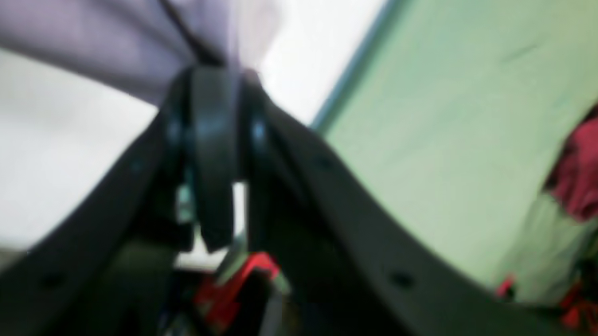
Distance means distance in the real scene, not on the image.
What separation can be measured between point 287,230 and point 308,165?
0.59 inches

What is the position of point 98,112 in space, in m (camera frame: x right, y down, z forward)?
(-0.079, -0.022, 0.161)

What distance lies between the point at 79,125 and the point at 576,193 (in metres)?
0.600

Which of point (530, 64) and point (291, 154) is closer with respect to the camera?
point (291, 154)

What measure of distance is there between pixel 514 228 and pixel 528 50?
27.1 cm

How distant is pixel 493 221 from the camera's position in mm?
500

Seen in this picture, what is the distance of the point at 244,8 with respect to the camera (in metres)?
0.180

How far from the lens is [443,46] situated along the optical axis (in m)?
0.280

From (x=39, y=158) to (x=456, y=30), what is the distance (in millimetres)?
246

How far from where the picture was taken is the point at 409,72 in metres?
0.271

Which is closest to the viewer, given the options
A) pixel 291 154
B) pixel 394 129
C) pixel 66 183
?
pixel 291 154

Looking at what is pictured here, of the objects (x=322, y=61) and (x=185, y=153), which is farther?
(x=322, y=61)

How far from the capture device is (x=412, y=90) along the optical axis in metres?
0.283

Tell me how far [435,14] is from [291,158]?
0.683ft

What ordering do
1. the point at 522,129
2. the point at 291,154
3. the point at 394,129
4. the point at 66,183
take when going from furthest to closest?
the point at 522,129, the point at 394,129, the point at 66,183, the point at 291,154

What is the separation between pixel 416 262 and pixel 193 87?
59 mm

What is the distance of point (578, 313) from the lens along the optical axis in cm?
85.2

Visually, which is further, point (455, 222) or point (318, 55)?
point (455, 222)

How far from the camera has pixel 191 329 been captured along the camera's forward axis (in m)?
0.285

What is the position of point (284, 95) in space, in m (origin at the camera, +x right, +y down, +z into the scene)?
(-0.008, -0.037, 0.220)

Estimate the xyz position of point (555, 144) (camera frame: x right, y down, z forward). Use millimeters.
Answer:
(262, -27, 497)

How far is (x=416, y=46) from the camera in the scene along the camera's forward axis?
262 millimetres

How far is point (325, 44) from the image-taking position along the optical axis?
0.722 ft
